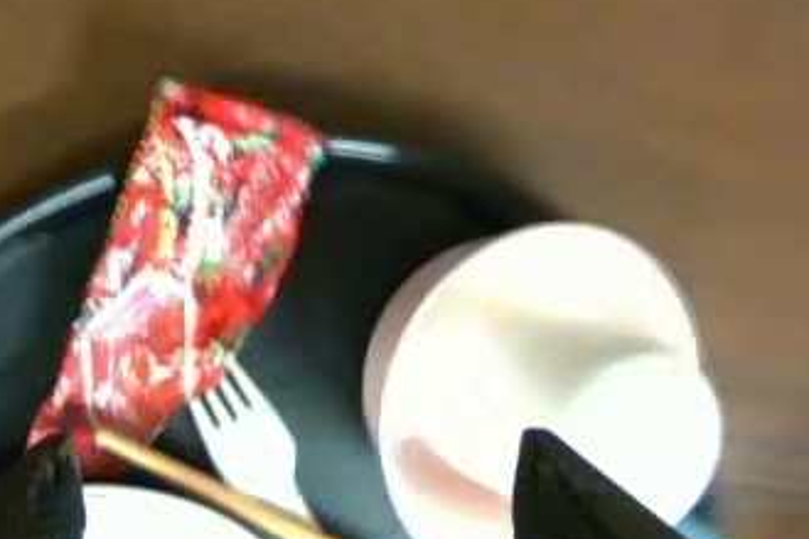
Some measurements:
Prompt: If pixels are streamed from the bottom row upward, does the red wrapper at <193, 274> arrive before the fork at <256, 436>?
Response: No.

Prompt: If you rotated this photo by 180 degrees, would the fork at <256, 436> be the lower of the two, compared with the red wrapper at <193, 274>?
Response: No.

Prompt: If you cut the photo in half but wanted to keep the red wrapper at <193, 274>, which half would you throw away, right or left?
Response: Right.

